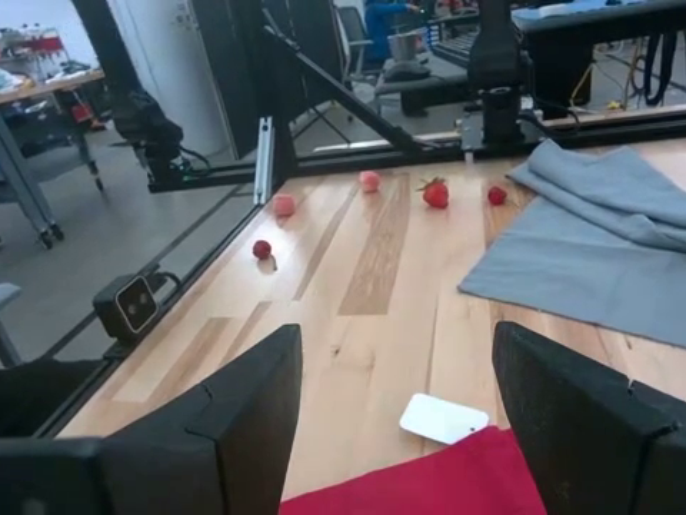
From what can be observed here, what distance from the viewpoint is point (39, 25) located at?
357.3cm

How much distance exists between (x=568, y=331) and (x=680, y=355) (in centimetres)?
7.1

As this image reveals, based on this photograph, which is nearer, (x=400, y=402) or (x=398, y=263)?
(x=400, y=402)

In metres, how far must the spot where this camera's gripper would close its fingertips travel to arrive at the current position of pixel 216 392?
0.050

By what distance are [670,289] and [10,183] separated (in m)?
3.816

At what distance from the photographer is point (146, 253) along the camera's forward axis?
9.227ft

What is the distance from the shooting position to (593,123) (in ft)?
2.391

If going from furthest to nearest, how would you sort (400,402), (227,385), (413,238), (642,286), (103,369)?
(413,238), (103,369), (642,286), (400,402), (227,385)

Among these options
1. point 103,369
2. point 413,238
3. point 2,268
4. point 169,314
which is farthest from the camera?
point 2,268

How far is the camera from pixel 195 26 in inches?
147.26

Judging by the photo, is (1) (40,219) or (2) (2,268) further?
(1) (40,219)

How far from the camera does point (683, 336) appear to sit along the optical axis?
31.4 centimetres

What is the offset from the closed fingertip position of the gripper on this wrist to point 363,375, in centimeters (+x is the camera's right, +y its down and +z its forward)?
(0.2, 6.9, 23.6)

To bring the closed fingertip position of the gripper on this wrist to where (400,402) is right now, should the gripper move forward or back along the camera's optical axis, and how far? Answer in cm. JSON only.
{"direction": "forward", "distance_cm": 20.6}

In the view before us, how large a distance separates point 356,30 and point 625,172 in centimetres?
441.7

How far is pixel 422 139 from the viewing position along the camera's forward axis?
822mm

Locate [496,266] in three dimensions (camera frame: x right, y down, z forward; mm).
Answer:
(147, 9, 438)

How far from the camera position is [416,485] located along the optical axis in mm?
250

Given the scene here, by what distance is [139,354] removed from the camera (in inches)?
16.74

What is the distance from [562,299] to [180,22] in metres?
4.096

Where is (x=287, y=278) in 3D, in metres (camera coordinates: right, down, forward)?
(-0.059, 0.022, 0.498)

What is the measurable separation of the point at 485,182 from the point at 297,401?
59.0 cm

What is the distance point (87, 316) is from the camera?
88.85 inches

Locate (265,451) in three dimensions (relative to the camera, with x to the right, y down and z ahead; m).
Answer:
(-0.013, 0.032, 0.076)

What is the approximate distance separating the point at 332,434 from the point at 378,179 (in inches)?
17.57

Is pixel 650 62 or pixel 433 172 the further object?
pixel 650 62

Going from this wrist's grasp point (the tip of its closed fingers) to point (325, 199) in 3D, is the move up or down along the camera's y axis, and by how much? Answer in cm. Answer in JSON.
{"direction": "up", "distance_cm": 10.5}
